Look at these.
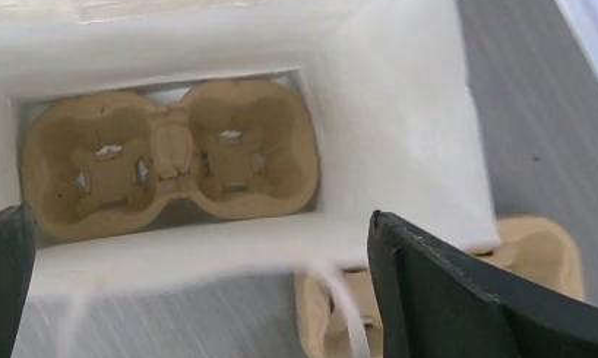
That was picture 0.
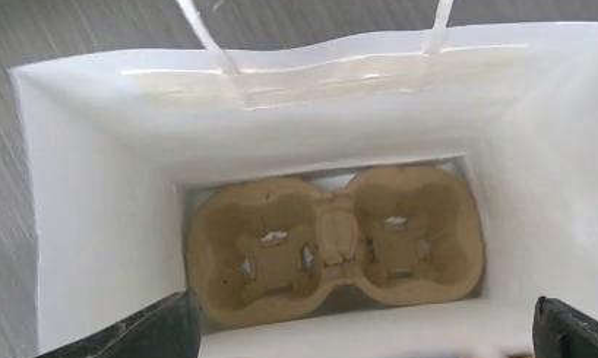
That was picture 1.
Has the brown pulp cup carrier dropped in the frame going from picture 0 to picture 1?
yes

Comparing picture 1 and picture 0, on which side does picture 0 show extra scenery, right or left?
right

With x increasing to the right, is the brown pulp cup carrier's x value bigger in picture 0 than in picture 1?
no

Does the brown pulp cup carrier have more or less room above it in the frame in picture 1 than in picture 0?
more

